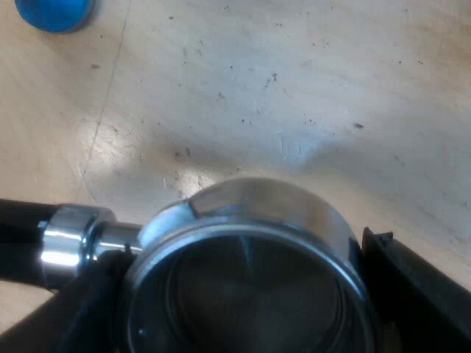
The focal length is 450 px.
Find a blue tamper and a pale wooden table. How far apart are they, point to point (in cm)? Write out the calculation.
Blue tamper: at (55, 13), depth ≈ 26.1 cm
Pale wooden table: at (294, 88), depth ≈ 24.3 cm
Gap across the image ≈ 14.4 cm
Depth gap = 26.1 − 24.3 = 1.8 cm
Distance = √(gap across the image² + depth gap²) = √(14.4² + 1.8²) = 14.5 cm
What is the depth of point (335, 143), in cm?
24.0
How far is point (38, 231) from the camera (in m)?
0.128
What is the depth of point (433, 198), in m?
0.230
